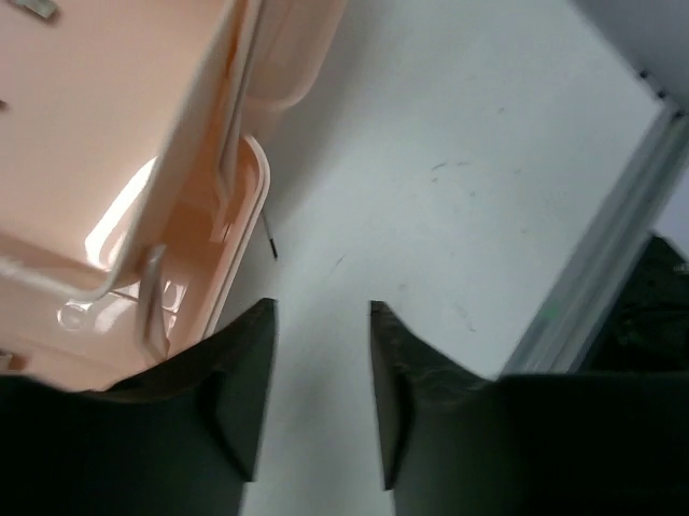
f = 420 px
**Any idea how far the surface at (18, 130) is from the surface at (551, 156), in millimetres?**
384

**Any idea how far the surface at (284, 63) is from the surface at (346, 140), in millimetres?**
71

**Any idea how far the surface at (403, 393) is from the surface at (574, 346), in millimetres?**
345

**Does the surface at (403, 393) sit beyond the 30 millimeters mark from the camera?**
Yes.

**what depth is the surface at (494, 257) at
Answer in millimetres.**
345

**Is the camera closer to the surface at (18, 130) than to the surface at (346, 140)?**
Yes.

**Depth reading at the surface at (284, 63), in millimetres?**
309

